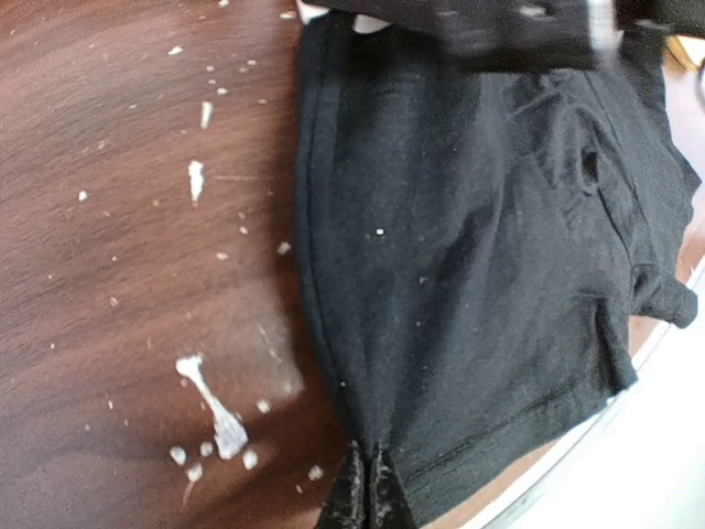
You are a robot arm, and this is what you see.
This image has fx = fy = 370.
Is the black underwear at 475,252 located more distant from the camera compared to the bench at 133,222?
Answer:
yes
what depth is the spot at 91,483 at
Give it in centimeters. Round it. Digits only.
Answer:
8
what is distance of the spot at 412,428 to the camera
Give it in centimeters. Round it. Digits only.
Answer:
11
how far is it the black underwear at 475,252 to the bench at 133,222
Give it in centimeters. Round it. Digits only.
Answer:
11
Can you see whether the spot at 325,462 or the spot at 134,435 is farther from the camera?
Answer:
spot at 325,462
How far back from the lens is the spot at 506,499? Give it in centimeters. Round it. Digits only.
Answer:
13
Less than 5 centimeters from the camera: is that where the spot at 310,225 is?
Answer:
no
